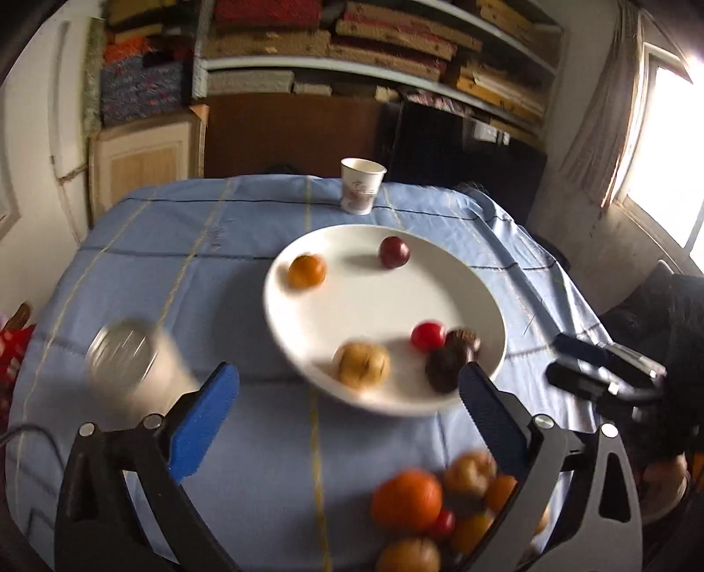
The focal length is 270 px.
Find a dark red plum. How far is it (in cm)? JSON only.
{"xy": [395, 252], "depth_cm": 32.5}
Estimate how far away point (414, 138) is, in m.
1.053
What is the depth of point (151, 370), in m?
0.117
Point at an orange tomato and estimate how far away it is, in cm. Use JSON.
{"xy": [307, 270], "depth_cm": 26.8}
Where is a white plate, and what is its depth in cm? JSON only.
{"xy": [365, 303], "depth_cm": 29.4}
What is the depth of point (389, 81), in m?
1.020
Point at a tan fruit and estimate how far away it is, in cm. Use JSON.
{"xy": [362, 364], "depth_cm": 18.7}
